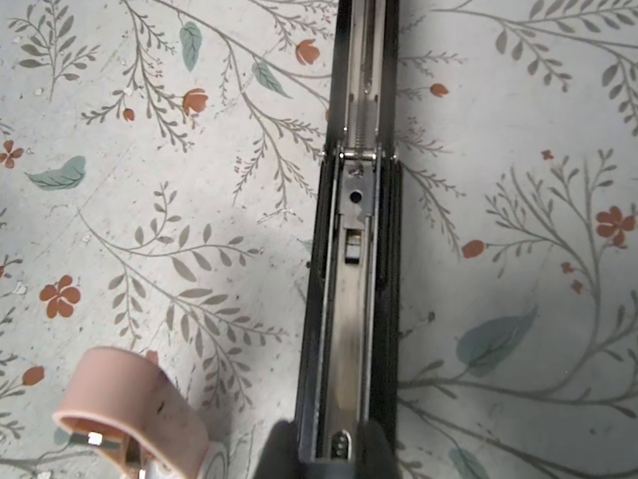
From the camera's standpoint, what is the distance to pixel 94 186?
0.194 meters

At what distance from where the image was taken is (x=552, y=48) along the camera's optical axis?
17.2 cm

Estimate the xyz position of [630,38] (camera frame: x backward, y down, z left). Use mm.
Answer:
(-168, -75, -124)

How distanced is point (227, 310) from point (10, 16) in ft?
0.581

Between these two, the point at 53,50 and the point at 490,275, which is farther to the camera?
the point at 53,50

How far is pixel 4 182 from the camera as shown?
0.200m

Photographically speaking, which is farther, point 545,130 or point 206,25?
point 206,25

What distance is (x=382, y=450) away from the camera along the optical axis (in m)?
0.087

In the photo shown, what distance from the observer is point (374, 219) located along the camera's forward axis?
143 mm

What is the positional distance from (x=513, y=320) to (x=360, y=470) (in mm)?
100

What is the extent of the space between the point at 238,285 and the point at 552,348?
116 millimetres

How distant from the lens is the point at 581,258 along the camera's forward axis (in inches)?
6.31

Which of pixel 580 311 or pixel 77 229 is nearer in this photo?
pixel 580 311

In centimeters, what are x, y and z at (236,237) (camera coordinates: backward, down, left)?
(-18.1, -0.1, 3.3)

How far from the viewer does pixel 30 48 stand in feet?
0.686

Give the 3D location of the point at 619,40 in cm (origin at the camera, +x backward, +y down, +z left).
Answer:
(-16.8, -7.4, -12.0)

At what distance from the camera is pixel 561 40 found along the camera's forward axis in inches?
6.75

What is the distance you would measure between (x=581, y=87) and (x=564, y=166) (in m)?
0.032

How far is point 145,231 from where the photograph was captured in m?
0.187

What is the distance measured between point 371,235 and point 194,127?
96 millimetres

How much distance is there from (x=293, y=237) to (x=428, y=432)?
8.1cm
